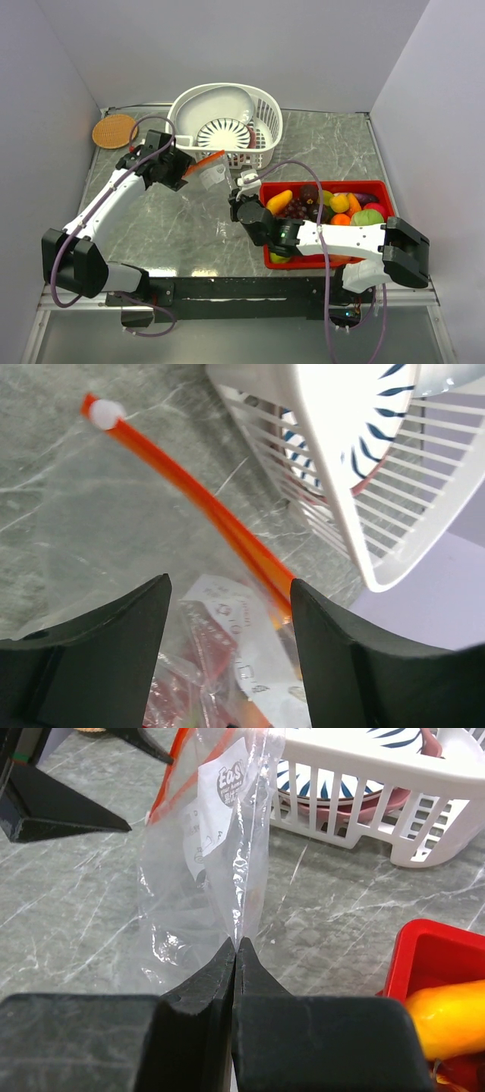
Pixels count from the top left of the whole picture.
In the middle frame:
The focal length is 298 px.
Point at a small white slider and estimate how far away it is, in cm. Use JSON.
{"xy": [105, 413], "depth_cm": 22.9}
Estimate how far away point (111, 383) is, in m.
0.226
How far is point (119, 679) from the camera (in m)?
0.090
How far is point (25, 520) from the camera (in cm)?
23.7
